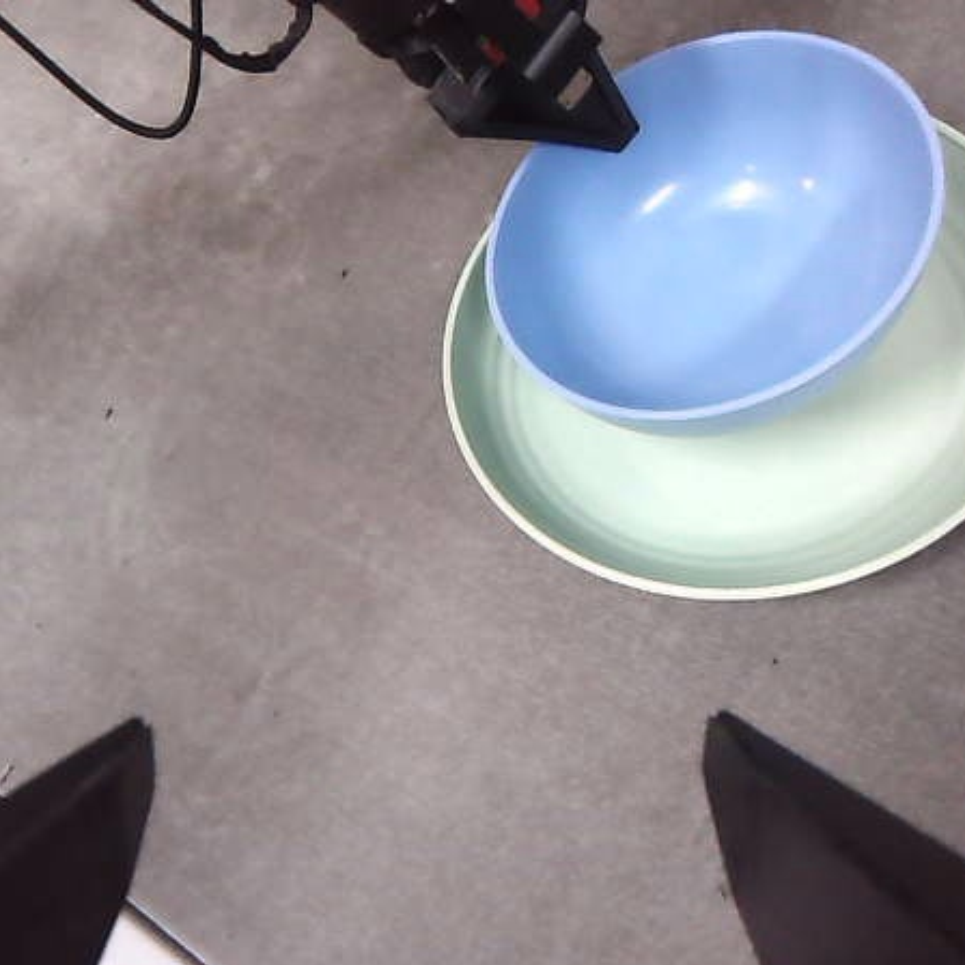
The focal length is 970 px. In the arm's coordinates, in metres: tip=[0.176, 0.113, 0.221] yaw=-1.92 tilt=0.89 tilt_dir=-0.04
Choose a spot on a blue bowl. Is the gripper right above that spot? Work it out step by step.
Blue bowl: at (714, 216)
Where the gripper would land: (660, 900)
Offset right in the image ≈ 0.046 m
Offset up in the image ≈ 0.228 m
Image right, in the arm's axes = (cos(yaw), sin(yaw)) = (cos(-1.92), sin(-1.92)) = (-0.342, -0.940)
Image up, in the arm's axes = (-sin(yaw), cos(yaw)) = (0.940, -0.342)
Move = offset right · image right + offset up · image up = 0.046 · (-0.342, -0.940) + 0.228 · (0.940, -0.342) = (0.199, -0.121) m
Target = tip + move = (0.176, 0.113) + (0.199, -0.121) = (0.375, -0.008) m
Length of the move = √(0.199² + (-0.121)²) = 0.233 m
Lined up (within 0.02 m)? 0.233 ≥ 0.02, so no
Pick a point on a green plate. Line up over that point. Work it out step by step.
Green plate: at (800, 507)
Where the gripper would land: (660, 900)
Offset right in the image ≈ 0.058 m
Offset up in the image ≈ 0.119 m
Image right, in the arm's axes = (cos(yaw), sin(yaw)) = (cos(-1.92), sin(-1.92)) = (-0.342, -0.940)
Image up, in the arm's axes = (-sin(yaw), cos(yaw)) = (0.940, -0.342)
Move = offset right · image right + offset up · image up = 0.058 · (-0.342, -0.940) + 0.119 · (0.940, -0.342) = (0.092, -0.095) m
Target = tip + move = (0.176, 0.113) + (0.092, -0.095) = (0.268, 0.018) m
Length of the move = √(0.092² + (-0.095)²) = 0.132 m
Lined up already (within 0.02 m)? 0.132 ≥ 0.02, so no
